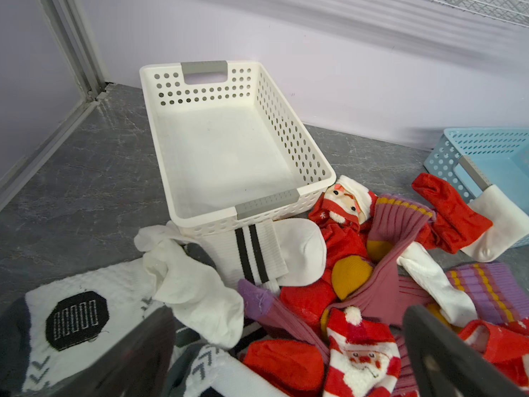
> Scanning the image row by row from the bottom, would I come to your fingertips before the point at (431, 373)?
No.
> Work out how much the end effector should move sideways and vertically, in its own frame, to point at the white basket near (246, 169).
Go 6.2 centimetres to the left and 7.3 centimetres down.
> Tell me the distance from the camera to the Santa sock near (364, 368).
22.9 centimetres, roughly.
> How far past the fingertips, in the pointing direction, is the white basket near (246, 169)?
Close to 31.1 centimetres.
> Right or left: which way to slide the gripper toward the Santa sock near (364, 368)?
My answer: right.
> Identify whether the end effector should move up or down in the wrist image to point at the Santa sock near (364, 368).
Down.
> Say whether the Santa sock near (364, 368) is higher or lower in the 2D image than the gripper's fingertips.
In the 2D image, the Santa sock near (364, 368) appears lower than the gripper's fingertips.
